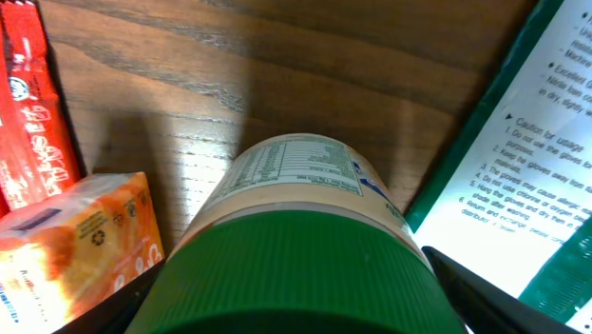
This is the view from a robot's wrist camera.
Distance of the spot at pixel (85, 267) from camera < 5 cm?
no

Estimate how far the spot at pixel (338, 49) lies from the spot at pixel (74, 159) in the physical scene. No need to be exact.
approx. 11 cm

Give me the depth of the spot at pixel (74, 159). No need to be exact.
approx. 12 cm

